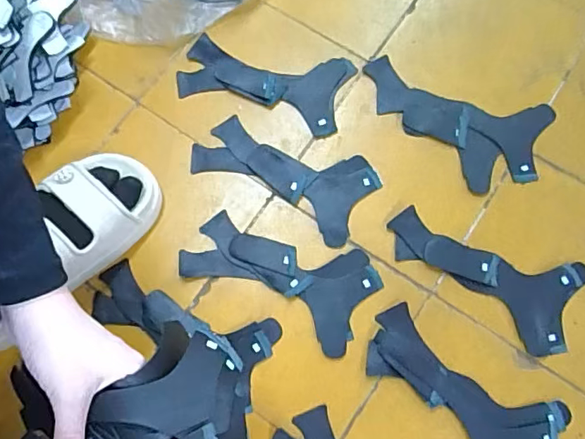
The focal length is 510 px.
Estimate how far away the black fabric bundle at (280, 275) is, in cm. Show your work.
Opposite edges: (179, 252), (348, 343)
True size: about 20.6 cm
Size in pixels = sqrt((348 - 179)^2 + (343 - 252)^2) = 192 px
Distance from the camera = focal length * true size / size in pixels = 510 * 20.6 / 192 = 54.7 cm
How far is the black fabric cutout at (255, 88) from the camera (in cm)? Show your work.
Opposite edges: (176, 73), (335, 121)
True size: about 19.8 cm
Size in pixels = sqrt((335 - 176)^2 + (121 - 73)^2) = 166 px
Distance from the camera = focal length * true size / size in pixels = 510 * 19.8 / 166 = 60.8 cm
